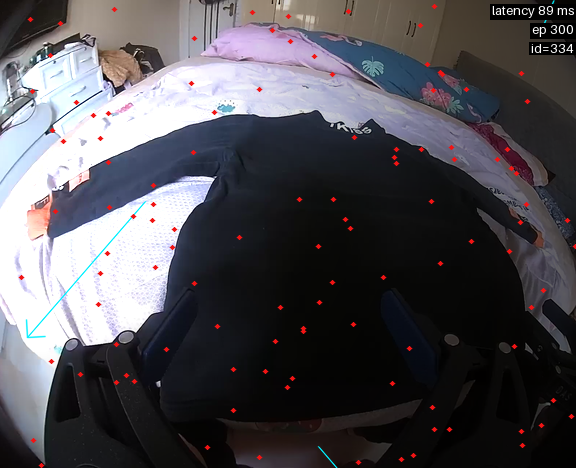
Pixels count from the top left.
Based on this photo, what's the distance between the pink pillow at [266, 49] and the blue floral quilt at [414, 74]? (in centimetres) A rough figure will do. Best guess: 79 cm.
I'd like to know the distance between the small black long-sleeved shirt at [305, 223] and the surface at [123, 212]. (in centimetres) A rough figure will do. About 20 cm apart.
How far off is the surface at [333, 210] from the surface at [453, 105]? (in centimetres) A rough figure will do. I'd say 125 cm.
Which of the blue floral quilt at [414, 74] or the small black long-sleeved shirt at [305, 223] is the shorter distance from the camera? That's the small black long-sleeved shirt.
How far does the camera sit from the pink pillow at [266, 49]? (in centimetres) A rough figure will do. About 89 cm.
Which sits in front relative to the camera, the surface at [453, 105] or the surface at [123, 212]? The surface at [123, 212] is in front.
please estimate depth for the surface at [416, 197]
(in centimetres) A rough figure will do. It's 27 cm away.
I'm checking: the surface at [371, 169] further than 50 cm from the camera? No
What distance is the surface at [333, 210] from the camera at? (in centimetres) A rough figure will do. Depth: 23 cm.
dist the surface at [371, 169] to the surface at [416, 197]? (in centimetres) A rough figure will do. Best guess: 8 cm.
